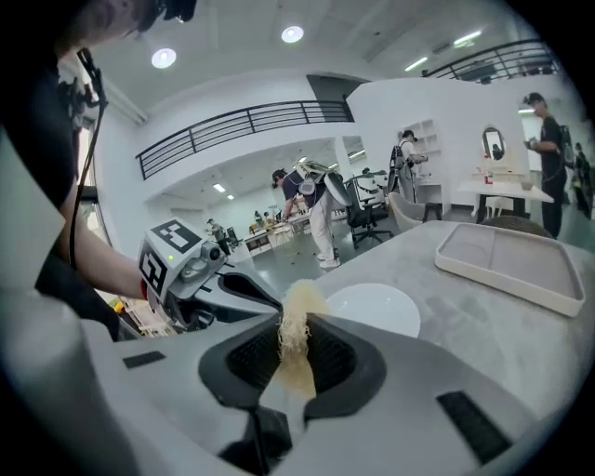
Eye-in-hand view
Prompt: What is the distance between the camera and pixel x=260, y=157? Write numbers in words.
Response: three hundred thirty-four centimetres

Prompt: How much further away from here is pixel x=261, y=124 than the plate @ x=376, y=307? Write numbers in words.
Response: two hundred fifty-nine centimetres

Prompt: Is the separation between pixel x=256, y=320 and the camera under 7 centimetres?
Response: nope

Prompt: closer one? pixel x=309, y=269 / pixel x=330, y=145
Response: pixel x=309, y=269

